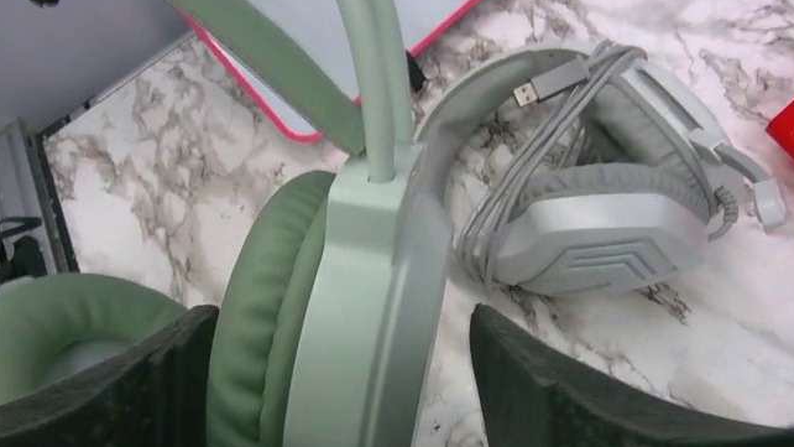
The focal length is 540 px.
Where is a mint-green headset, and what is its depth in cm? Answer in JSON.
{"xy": [327, 328], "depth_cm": 10.6}
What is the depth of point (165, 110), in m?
0.578
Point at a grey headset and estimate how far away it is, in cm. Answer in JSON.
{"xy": [591, 227], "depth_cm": 27.9}
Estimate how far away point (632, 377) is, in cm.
33.0
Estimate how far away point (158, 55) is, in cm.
62.9
